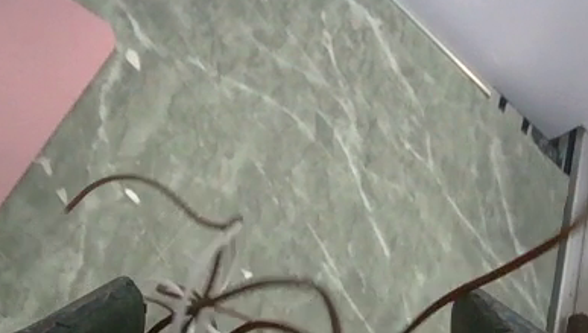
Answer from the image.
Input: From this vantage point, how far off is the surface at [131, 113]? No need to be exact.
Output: Roughly 13 in.
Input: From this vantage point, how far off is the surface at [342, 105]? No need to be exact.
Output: Roughly 16 in.
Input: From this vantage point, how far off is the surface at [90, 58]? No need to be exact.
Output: Roughly 13 in.
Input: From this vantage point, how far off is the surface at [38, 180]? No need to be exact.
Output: Roughly 11 in.
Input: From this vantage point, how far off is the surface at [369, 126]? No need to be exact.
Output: Roughly 17 in.
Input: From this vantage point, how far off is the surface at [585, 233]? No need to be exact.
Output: Roughly 20 in.
